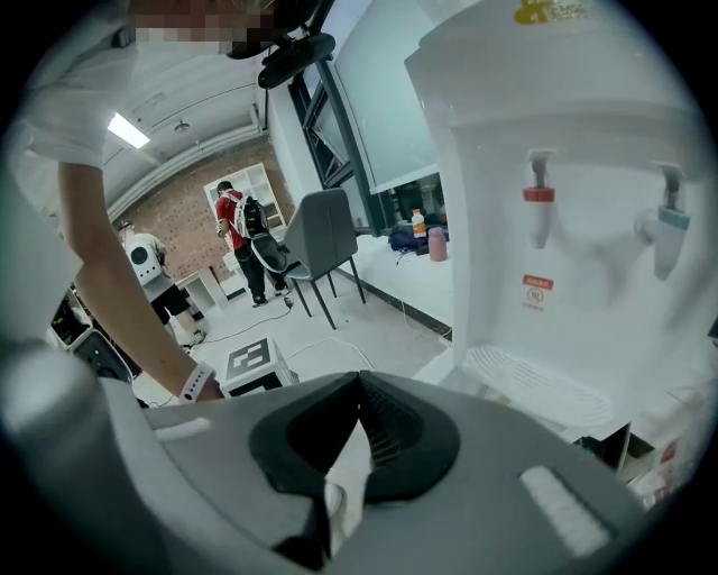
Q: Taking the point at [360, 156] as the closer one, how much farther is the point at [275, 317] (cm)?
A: 40.3 centimetres
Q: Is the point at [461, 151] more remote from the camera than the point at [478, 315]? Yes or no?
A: no
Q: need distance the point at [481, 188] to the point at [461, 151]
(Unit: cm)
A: 4.1 centimetres
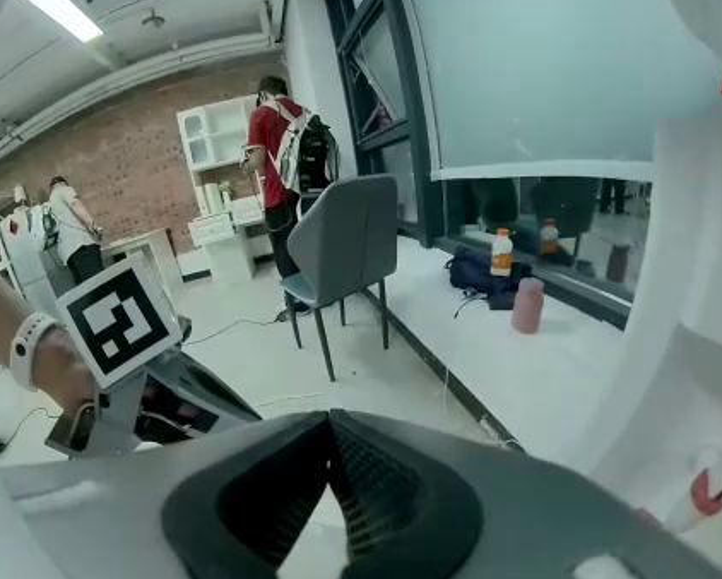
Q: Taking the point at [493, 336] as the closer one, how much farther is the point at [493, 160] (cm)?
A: 22.7 centimetres
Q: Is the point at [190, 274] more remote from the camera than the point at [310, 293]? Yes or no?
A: yes
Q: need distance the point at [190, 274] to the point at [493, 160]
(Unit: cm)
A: 329.7 centimetres
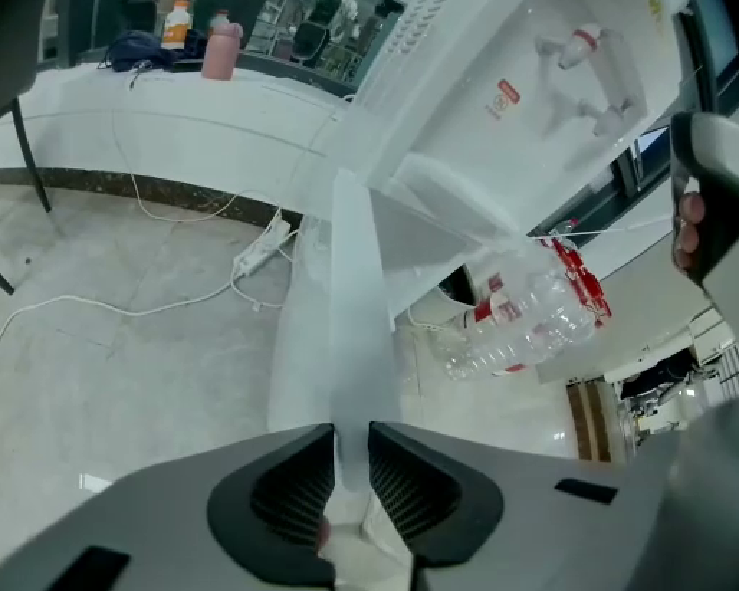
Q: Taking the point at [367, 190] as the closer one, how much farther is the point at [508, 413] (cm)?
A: 56.3 centimetres
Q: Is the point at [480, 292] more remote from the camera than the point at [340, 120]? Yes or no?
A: yes
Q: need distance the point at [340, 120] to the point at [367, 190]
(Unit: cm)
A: 35.2 centimetres
